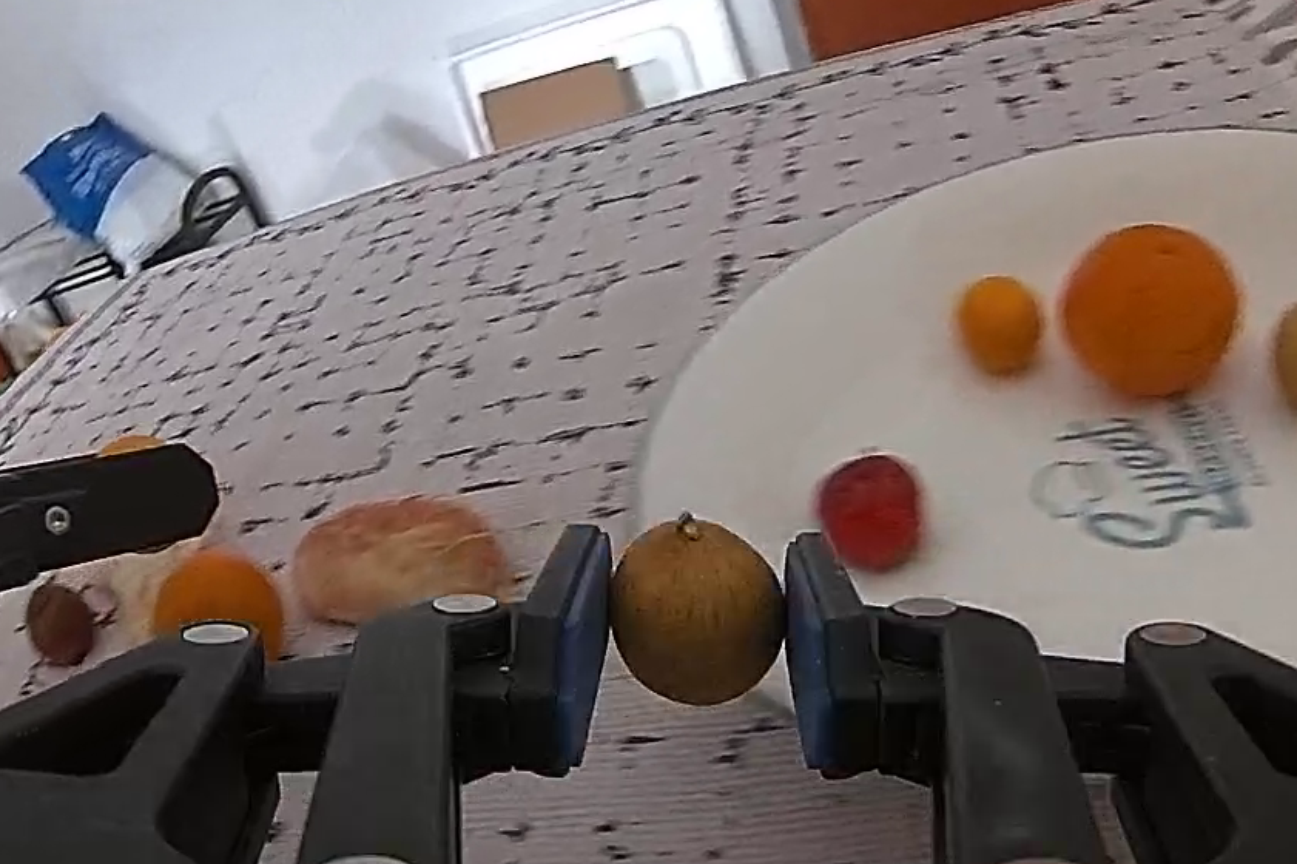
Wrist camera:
**which one's actually smaller, the small orange fruit at (1148, 309) or the red fruit at (873, 497)?
[A] the red fruit
[B] the small orange fruit**
A

**I need the small orange fruit at (1148, 309) at the brown fruit at (693, 594). Do I move it left or right in the picture?
[A] right
[B] left**
B

**To reach the small orange fruit at (1148, 309), which way would the red fruit at (873, 497) need to slide across the image, right or left?
[A] right
[B] left**
A

